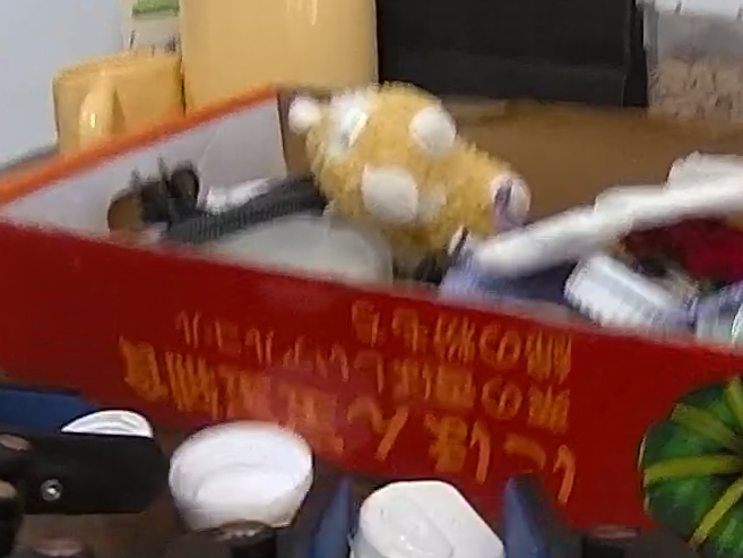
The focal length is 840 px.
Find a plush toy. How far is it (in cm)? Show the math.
Location: (391, 164)
Edges: (354, 219), (450, 117)
Apparent span = sqrt((450 - 354)^2 + (219 - 117)^2) = 140 px
True span: about 5.3 cm
Depth = focal length * true span / apparent span = 840 * 5.3 / 140 = 31.8 cm
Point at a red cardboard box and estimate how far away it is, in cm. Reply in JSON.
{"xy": [724, 445], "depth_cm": 18.8}
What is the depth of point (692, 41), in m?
0.52
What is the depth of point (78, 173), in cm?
34.1
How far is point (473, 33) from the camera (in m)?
0.61
